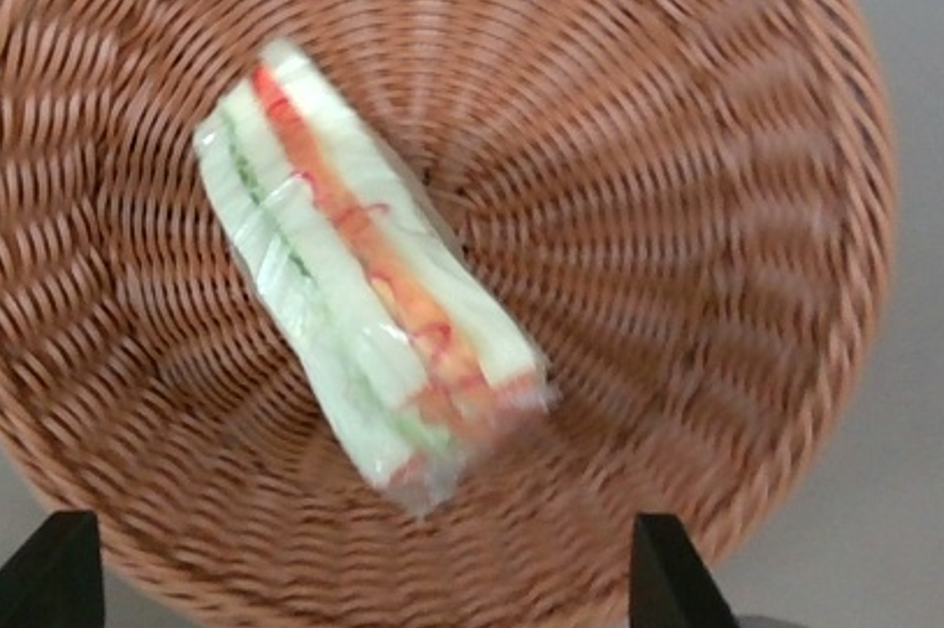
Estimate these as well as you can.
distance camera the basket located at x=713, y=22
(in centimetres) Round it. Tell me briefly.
The depth of the basket located at x=713, y=22 is 28cm.
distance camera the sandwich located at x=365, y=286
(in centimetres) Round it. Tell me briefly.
The depth of the sandwich located at x=365, y=286 is 22cm.
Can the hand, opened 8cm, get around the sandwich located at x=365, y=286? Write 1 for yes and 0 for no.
1
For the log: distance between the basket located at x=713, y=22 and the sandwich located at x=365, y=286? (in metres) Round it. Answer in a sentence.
The direct distance between the basket located at x=713, y=22 and the sandwich located at x=365, y=286 works out to 0.15m.
